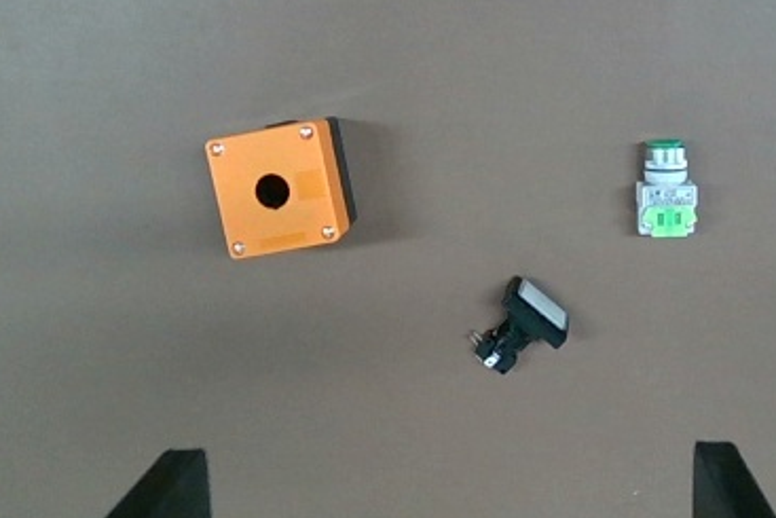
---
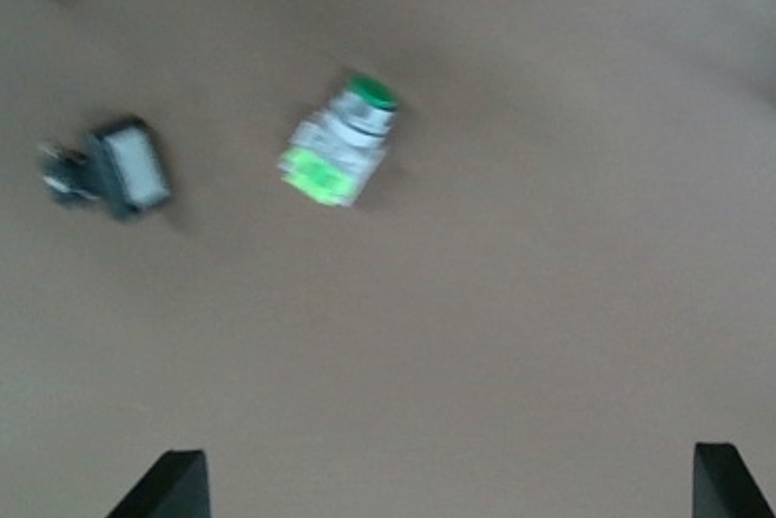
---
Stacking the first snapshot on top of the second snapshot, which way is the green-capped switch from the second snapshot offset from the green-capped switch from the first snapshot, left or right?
left
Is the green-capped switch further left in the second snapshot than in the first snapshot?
yes
